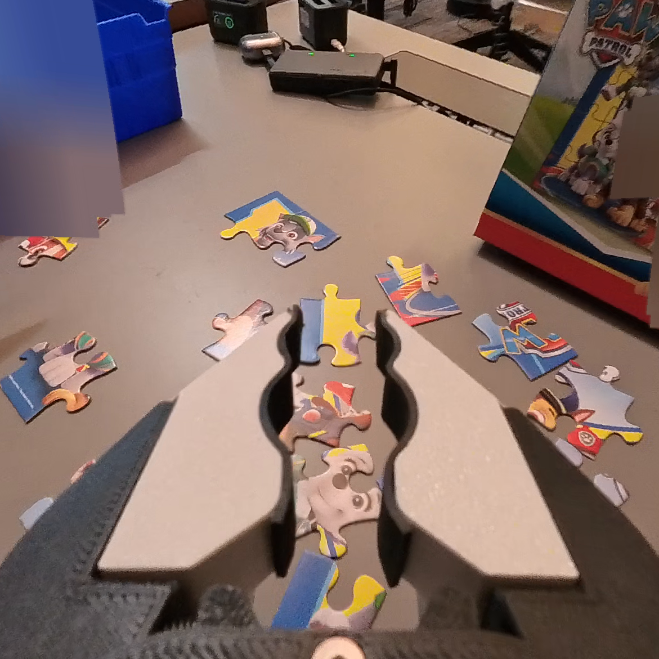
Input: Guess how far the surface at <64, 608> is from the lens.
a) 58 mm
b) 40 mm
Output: a) 58 mm
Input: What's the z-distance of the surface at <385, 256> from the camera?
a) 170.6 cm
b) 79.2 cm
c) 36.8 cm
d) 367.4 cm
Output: c) 36.8 cm
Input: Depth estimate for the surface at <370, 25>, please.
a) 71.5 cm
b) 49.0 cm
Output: a) 71.5 cm
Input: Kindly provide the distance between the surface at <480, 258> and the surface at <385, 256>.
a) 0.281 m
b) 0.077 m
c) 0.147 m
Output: b) 0.077 m
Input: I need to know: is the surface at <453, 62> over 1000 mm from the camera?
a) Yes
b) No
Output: b) No
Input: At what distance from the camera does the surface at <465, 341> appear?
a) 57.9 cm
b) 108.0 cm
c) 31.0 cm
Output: c) 31.0 cm
